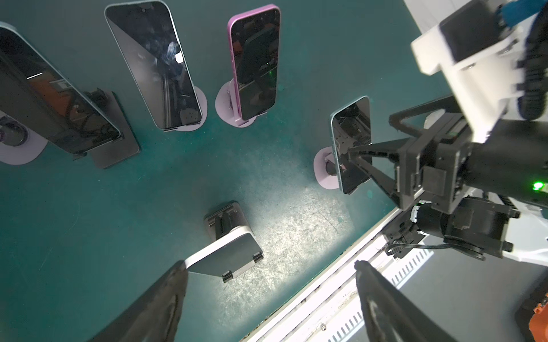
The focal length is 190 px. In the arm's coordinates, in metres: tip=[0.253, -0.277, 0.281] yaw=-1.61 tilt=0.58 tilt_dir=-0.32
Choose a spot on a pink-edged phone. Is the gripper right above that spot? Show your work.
Pink-edged phone: at (256, 59)
Going straight down, the gripper lands at: (250, 226)
Offset right in the image: about 0.011 m
Offset up in the image: about 0.196 m
Image right, in the arm's axes = (cos(yaw), sin(yaw)) = (cos(-1.61), sin(-1.61)) = (-0.039, -0.999)
Image up, in the arm's axes = (-sin(yaw), cos(yaw)) = (0.999, -0.039)
Move = offset right * image right + offset up * image up = 0.011 * (-0.039, -0.999) + 0.196 * (0.999, -0.039) = (0.195, -0.019) m
Target = tip + move = (0.253, -0.277) + (0.195, -0.019) = (0.448, -0.296) m
Length of the move = sqrt(0.195^2 + (-0.019)^2) = 0.196 m
Lined up (within 0.02 m)? 0.196 >= 0.02, so no
